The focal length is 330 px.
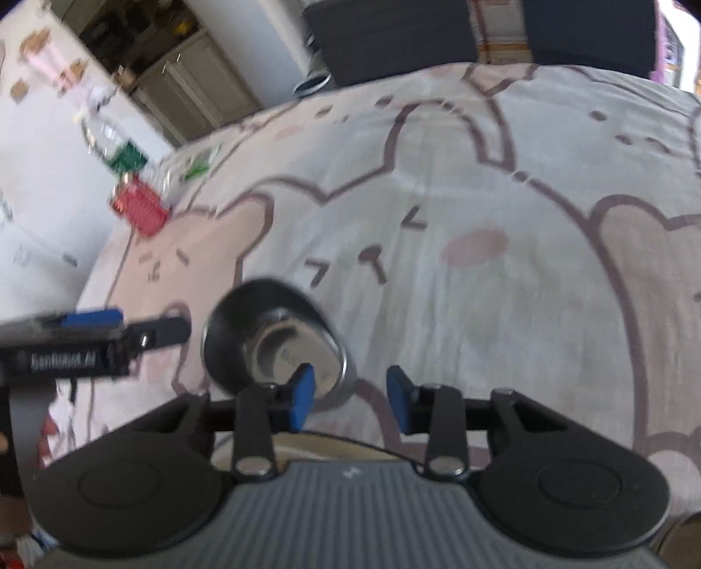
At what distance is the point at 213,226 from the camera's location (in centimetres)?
36.1

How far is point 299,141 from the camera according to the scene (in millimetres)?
376

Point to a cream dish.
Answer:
[316, 442]

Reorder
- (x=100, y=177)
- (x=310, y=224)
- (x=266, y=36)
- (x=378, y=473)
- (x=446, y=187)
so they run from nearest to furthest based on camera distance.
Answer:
1. (x=378, y=473)
2. (x=446, y=187)
3. (x=310, y=224)
4. (x=100, y=177)
5. (x=266, y=36)

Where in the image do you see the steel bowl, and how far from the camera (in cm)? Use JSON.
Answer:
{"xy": [272, 345], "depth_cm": 23.8}

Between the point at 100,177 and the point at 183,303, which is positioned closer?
the point at 183,303

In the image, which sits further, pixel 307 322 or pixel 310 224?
pixel 310 224

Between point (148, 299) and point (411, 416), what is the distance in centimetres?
37.9

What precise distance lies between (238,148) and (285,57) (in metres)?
1.765

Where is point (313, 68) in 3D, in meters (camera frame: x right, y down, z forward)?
(-0.253, -1.536, 1.789)

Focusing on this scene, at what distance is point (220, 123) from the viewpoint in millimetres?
2229

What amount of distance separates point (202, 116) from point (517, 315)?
2.786 meters

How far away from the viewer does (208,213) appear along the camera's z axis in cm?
38.0

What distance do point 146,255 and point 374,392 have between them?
39.2 cm

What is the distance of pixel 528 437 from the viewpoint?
6.1cm

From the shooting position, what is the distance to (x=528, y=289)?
193mm

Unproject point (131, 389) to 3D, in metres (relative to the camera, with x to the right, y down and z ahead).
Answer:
(-0.245, 0.103, 0.295)

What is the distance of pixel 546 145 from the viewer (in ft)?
0.775

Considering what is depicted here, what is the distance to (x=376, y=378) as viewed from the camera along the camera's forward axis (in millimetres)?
207
